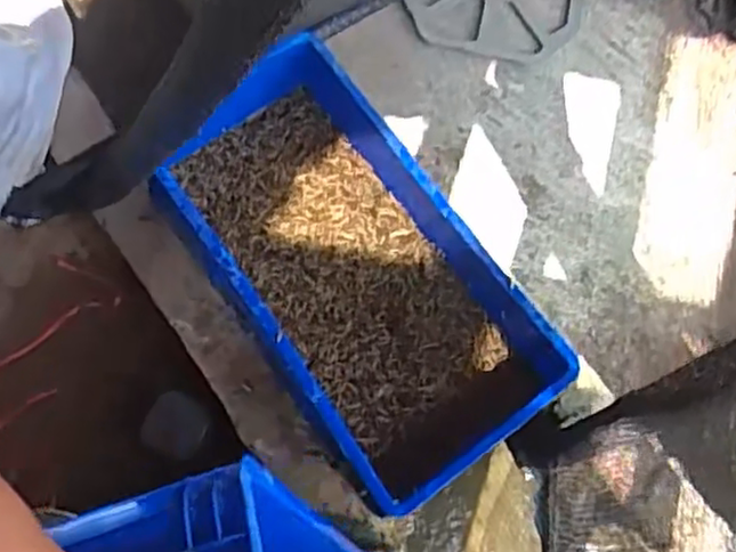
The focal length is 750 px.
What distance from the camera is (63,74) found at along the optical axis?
4.535 feet

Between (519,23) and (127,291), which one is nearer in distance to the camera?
(127,291)

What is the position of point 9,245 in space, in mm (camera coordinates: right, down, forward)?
(-690, -58, 1448)

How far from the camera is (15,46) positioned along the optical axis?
4.363 ft

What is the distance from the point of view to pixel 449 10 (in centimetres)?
167.4

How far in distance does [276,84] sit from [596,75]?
0.756 meters

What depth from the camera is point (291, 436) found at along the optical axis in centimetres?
116.8

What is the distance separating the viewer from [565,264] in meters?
1.453

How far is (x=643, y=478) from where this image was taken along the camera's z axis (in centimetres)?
120.1

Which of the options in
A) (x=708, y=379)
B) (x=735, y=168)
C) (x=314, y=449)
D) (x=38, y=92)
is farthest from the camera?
(x=735, y=168)

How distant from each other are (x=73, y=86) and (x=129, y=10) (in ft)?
1.059

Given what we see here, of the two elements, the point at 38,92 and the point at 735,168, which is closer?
the point at 38,92

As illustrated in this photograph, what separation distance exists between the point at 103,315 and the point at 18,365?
18.7cm

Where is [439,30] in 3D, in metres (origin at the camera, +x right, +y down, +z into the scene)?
(0.159, -0.543, 1.663)

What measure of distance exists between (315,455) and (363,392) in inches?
5.16

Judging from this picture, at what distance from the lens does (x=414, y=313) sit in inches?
45.96

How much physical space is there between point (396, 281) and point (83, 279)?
1.993ft

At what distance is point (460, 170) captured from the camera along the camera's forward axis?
1509 millimetres

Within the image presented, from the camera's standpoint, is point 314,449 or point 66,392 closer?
point 314,449

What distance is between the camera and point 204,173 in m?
1.249

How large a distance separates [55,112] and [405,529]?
96.8cm

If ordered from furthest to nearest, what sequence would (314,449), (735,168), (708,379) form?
(735,168), (314,449), (708,379)

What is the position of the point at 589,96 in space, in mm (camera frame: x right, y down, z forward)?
(468, -380, 1594)
